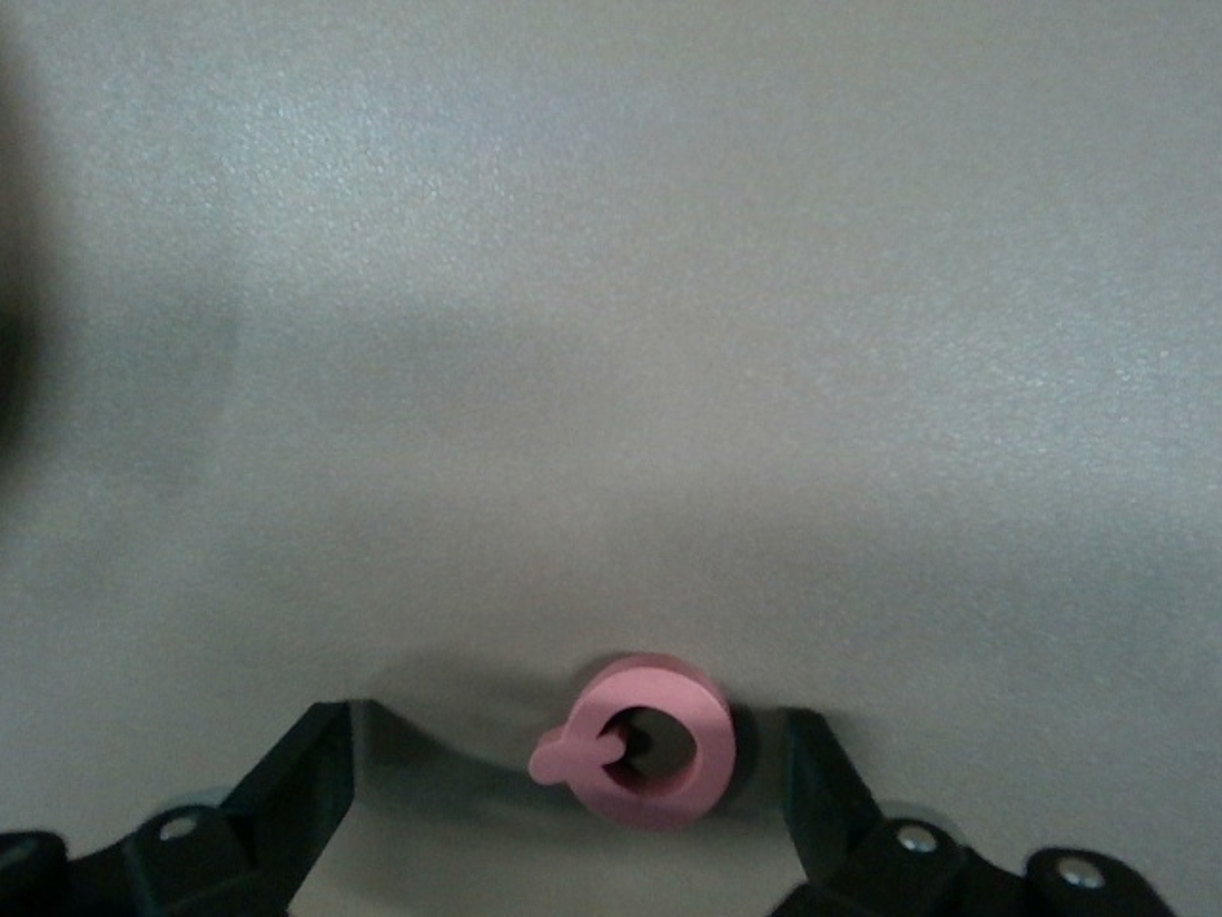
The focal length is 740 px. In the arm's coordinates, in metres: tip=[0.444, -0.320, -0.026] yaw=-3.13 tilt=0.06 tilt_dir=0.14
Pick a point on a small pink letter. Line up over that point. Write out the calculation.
Small pink letter: at (638, 744)
Where the gripper would land: (570, 746)
Offset right in the image ≈ 0.016 m
Offset up in the image ≈ 0.011 m
Image right, in the arm's axes = (cos(yaw), sin(yaw)) = (cos(-3.13), sin(-3.13)) = (-1.000, -0.012)
Image up, in the arm's axes = (-sin(yaw), cos(yaw)) = (0.012, -1.000)
Move = offset right × image right + offset up × image up = 0.016 × (-1.000, -0.012) + 0.011 × (0.012, -1.000) = (-0.016, -0.011) m
Goal = tip + move = (0.444, -0.320) + (-0.016, -0.011) = (0.428, -0.331) m
Length of the move = √((-0.016)² + (-0.011)²) = 0.019 m
Already lined up (within 0.02 m)? 0.019 < 0.02, so yes
